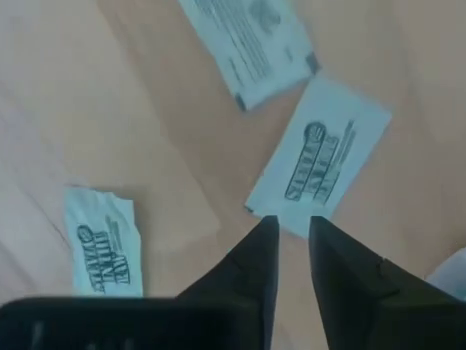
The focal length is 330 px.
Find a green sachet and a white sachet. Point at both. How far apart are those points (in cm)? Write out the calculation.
Green sachet: pixel (104, 246), depth ≈ 13.9 cm
White sachet: pixel (322, 159), depth ≈ 12.6 cm
Gap across the image ≈ 9.8 cm
Depth gap = 13.9 - 12.6 = 1.3 cm
Distance = sqrt(gap across the image^2 + depth gap^2) = sqrt(9.8^2 + 1.3^2) = 9.9 cm
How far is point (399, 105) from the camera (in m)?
0.120
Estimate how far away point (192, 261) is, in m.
0.141
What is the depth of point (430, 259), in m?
0.140
